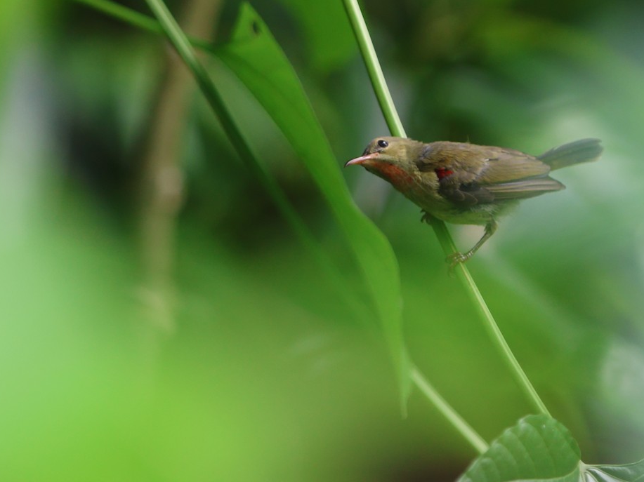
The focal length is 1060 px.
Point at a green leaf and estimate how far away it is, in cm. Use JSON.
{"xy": [322, 169], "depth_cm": 35.2}
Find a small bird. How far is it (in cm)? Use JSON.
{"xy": [468, 177], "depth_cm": 44.8}
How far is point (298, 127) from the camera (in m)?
0.36
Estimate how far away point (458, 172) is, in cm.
44.9
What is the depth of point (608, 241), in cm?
57.8
